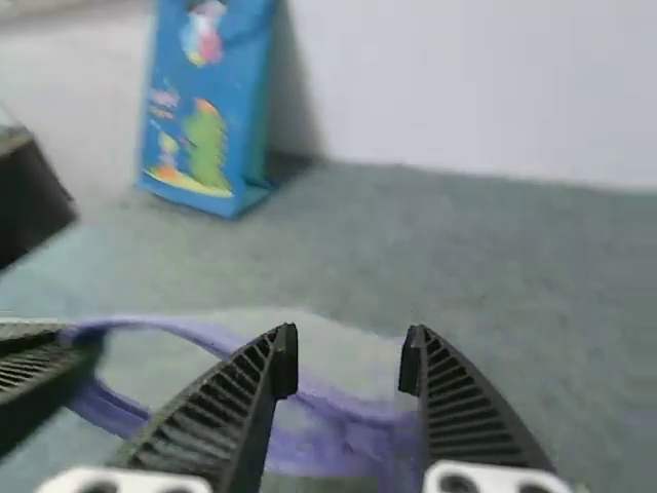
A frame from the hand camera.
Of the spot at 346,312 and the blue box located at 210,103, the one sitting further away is the blue box located at 210,103.
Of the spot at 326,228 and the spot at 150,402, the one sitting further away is the spot at 326,228.
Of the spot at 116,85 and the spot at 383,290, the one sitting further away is the spot at 116,85.
